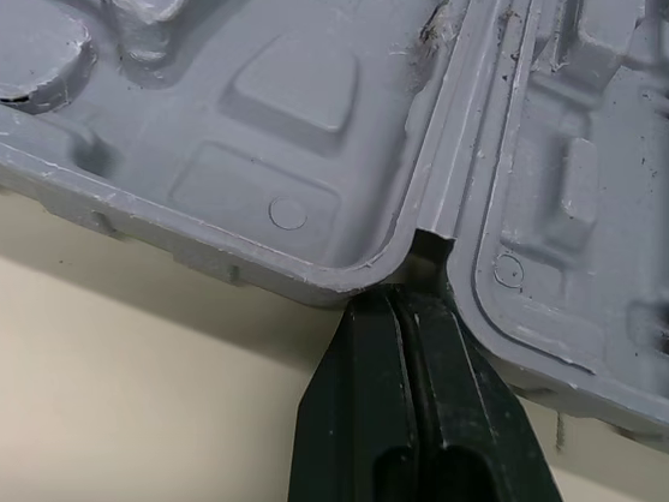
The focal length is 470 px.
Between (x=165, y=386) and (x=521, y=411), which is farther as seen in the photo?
(x=165, y=386)

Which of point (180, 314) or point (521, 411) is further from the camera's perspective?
point (180, 314)

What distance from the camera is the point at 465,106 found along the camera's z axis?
10.2 centimetres

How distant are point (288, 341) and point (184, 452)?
0.089 ft

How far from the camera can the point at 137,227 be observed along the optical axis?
0.08 m

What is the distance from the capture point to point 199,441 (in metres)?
0.09

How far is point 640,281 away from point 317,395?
87mm

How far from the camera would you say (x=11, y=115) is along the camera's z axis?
8.5 cm

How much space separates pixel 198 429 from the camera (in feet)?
0.29

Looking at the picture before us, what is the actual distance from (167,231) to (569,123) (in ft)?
0.34

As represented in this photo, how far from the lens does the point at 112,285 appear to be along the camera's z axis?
94mm

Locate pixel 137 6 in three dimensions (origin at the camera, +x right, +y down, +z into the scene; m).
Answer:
(-0.042, -0.052, 0.103)

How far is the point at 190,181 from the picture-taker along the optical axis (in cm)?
9.8

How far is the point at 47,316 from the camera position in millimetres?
90

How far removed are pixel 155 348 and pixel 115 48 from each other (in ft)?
0.22

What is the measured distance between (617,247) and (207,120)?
3.92 inches

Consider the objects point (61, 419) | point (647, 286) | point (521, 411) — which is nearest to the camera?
point (521, 411)

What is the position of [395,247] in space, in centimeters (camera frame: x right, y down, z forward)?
(1.1, 0.0, 8.3)

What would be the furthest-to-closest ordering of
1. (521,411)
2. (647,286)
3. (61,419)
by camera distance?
(647,286)
(61,419)
(521,411)

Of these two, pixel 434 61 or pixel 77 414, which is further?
pixel 434 61

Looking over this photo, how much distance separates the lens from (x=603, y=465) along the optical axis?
0.313ft

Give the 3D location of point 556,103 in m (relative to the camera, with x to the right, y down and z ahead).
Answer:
(0.059, -0.039, 0.124)
